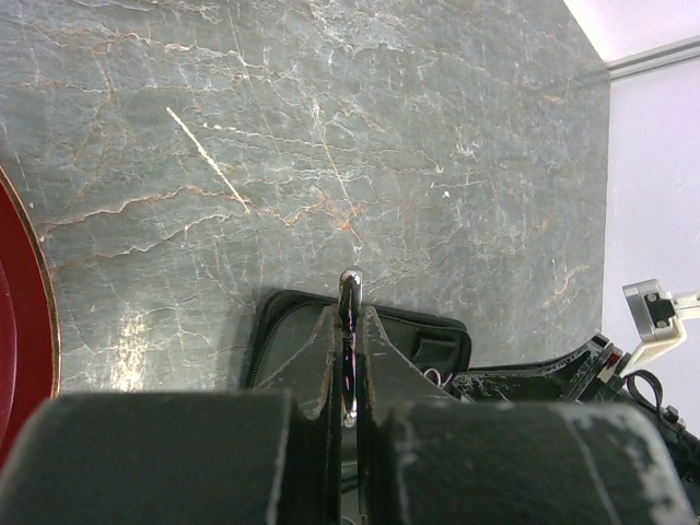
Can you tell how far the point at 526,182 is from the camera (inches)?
Maybe 20.6 in.
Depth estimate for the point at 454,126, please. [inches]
Maybe 16.1 in.
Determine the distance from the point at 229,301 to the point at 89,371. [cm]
I'd say 7.6 cm.
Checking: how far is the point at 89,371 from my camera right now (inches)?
The point at 89,371 sits about 7.7 in away.
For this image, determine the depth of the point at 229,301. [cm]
Roughly 24.5 cm.
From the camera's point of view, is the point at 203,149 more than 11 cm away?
Yes
